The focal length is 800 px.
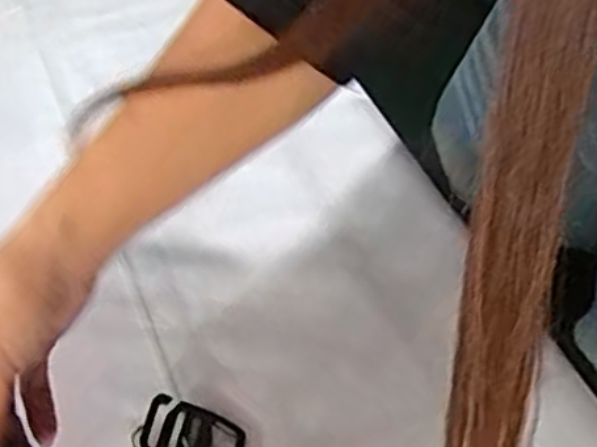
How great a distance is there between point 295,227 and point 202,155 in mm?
186

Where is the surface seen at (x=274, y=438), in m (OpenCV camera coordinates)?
(-0.015, 0.118, 0.463)

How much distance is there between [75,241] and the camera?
1.160 ft

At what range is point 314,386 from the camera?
1.586 ft

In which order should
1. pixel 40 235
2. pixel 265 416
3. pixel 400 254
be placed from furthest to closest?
pixel 400 254
pixel 265 416
pixel 40 235

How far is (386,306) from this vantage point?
1.688 ft

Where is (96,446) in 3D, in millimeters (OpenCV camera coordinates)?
(-113, 122, 447)

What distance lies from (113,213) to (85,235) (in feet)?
0.05

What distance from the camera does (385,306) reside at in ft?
1.69

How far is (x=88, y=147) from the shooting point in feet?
1.17

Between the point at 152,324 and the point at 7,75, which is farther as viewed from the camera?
the point at 7,75

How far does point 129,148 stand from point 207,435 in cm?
18.2

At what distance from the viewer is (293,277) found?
0.53m

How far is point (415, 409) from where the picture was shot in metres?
0.47

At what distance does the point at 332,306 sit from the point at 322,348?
0.03m

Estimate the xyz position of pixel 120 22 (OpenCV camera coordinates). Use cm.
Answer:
(-14.7, -16.5, 63.4)

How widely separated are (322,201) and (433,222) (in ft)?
0.25

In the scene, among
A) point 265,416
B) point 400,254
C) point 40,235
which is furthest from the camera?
point 400,254

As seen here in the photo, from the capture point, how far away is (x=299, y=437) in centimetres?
46.5

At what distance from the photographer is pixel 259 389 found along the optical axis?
48.0 cm

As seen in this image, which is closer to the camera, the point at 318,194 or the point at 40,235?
the point at 40,235

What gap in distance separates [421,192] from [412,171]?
0.02m
